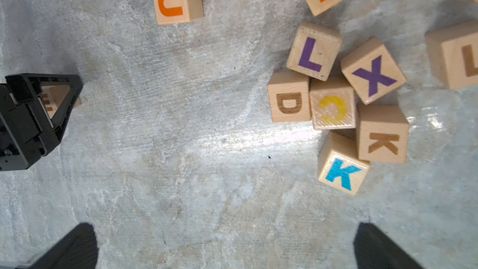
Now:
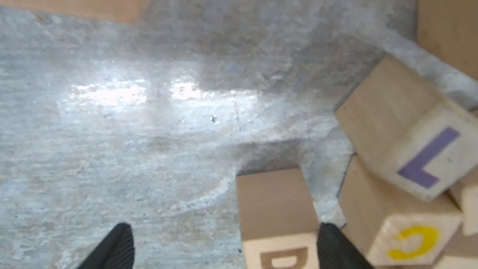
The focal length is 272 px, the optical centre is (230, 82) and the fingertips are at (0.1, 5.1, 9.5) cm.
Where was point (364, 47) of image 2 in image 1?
[290, 18]
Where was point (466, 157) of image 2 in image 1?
[327, 51]
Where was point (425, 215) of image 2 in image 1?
[329, 89]
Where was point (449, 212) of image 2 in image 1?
[343, 86]
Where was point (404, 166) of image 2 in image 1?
[299, 60]
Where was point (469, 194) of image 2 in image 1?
[346, 73]
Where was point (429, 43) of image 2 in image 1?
[312, 8]
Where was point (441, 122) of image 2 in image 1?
[303, 35]
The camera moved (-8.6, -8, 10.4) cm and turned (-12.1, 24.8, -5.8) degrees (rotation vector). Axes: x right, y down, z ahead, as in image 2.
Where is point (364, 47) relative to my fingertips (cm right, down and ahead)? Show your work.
Match in image 1: (290, 18)
Lens distortion: small
Without the rotation = (290, 18) rotated by (12.1, -24.8, 5.8) degrees = (180, -46)
Disparity in x = 180 - 364 = -184 px
Pixels from centre = 180 - 230 = -50 px
Depth = (focal length · move right - pixels from centre · move ahead) / disparity = (272 · (-8.6) - (-50) · 10.4) / (-184) = (-2339.2 - (-520)) / (-184) = -1819.2 / (-184) = 9.9 cm
Right of the camera = (x - centre x) · depth / focal length = (364 - 230) · 9.9 / 272 = 4.9 cm
Down from the camera = (y - centre y) · depth / focal length = (47 - 82) · 9.9 / 272 = -1.3 cm
Offset = (right, down, depth) - fingertips = (4.9, -1.3, 9.9) - (0.1, 5.1, 9.5) = (4.8, -6.4, 0.4) cm
Between the fingers? no
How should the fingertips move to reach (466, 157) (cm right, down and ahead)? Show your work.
Match in image 1: (327, 51)
Lens distortion: small
Without the rotation = (327, 51) rotated by (12.1, -24.8, 5.8) degrees = (212, -3)
Disparity in x = 212 - 466 = -254 px
Pixels from centre = 212 - 230 = -18 px
Depth = (focal length · move right - pixels from centre · move ahead) / disparity = (272 · (-8.6) - (-18) · 10.4) / (-254) = (-2339.2 - (-187.2)) / (-254) = -2152 / (-254) = 8.5 cm
Right of the camera = (x - centre x) · depth / focal length = (466 - 230) · 8.5 / 272 = 7.4 cm
Down from the camera = (y - centre y) · depth / focal length = (157 - 82) · 8.5 / 272 = 2.3 cm
Offset = (right, down, depth) - fingertips = (7.4, 2.3, 8.5) - (0.1, 5.1, 9.5) = (7.3, -2.8, -1.0) cm
Between the fingers? no
